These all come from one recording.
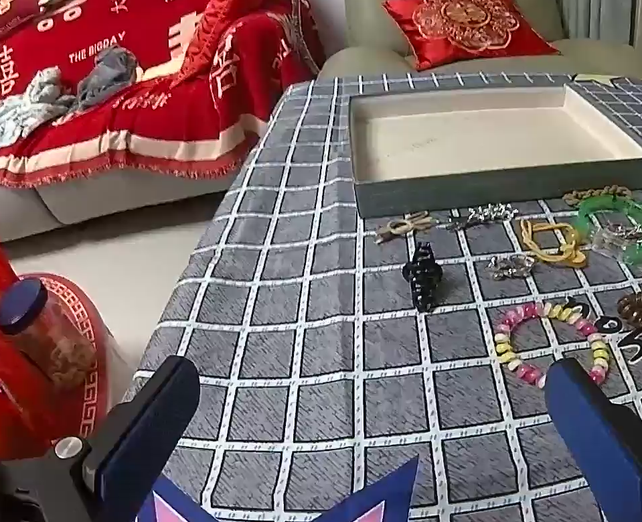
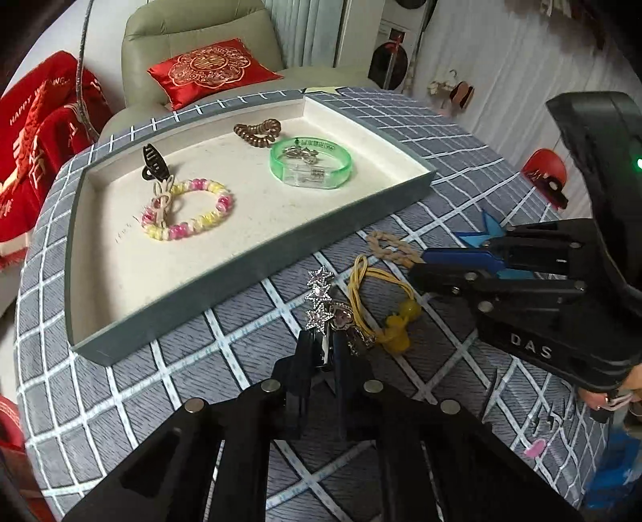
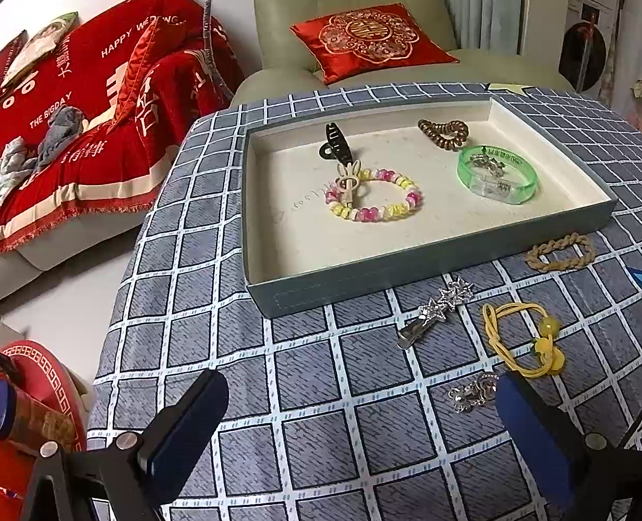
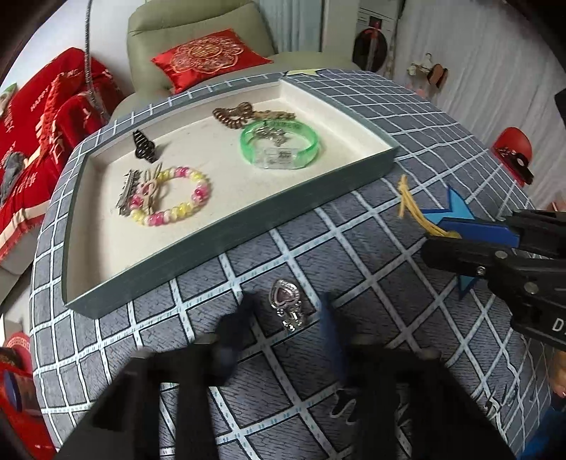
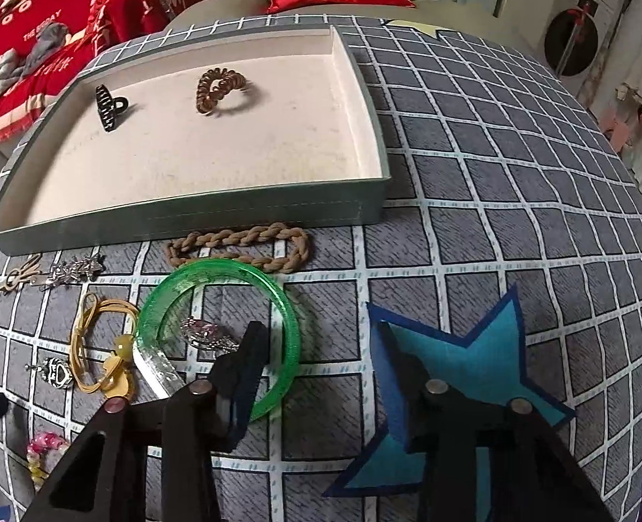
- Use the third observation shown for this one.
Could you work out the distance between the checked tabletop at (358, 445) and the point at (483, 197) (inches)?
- approximately 8.4 inches
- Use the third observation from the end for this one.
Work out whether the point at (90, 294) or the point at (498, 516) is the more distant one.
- the point at (90, 294)
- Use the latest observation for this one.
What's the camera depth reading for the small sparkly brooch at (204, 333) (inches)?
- approximately 5.0 inches
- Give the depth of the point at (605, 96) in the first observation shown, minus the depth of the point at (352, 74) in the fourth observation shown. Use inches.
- 3.0 inches
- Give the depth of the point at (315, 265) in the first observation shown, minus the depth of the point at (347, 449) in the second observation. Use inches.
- 8.3 inches
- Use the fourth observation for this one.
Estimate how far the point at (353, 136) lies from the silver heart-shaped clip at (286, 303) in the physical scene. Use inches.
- approximately 7.2 inches
